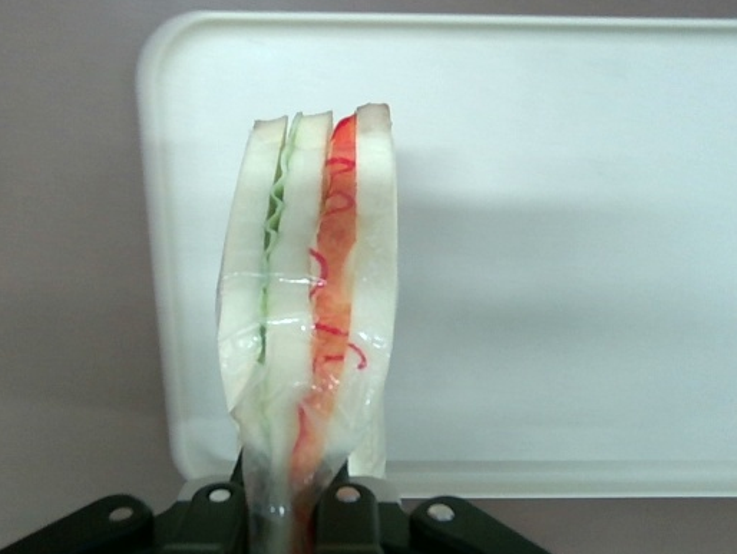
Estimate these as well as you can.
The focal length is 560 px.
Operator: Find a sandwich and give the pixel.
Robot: (307, 309)
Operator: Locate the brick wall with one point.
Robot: can't see any brick wall
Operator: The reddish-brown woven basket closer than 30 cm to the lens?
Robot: not in frame
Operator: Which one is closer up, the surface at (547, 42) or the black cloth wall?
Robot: can't see any black cloth wall
